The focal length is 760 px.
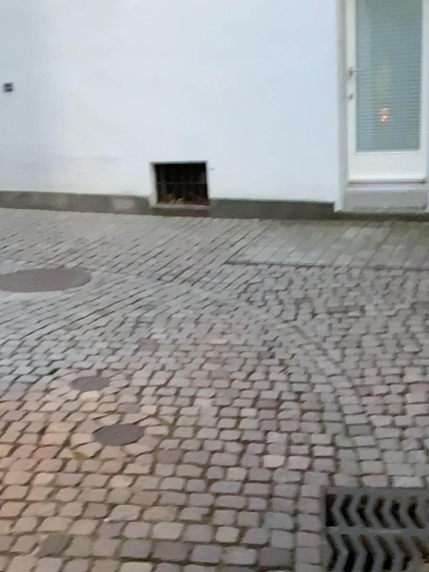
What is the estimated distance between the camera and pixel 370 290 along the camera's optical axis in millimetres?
4633

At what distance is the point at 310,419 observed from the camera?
3218 mm

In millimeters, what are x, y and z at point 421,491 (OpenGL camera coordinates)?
(734, -730, -2646)

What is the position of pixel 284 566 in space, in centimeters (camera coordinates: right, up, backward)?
(21, -84, -223)

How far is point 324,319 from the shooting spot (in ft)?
14.2

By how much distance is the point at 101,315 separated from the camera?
462 cm

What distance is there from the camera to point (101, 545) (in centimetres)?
237

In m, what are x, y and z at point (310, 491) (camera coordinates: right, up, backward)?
(0.34, -0.74, -2.68)

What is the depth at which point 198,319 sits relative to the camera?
4476 millimetres

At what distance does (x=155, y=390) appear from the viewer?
3534mm

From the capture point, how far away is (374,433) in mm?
3076

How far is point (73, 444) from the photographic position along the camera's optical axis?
304 cm
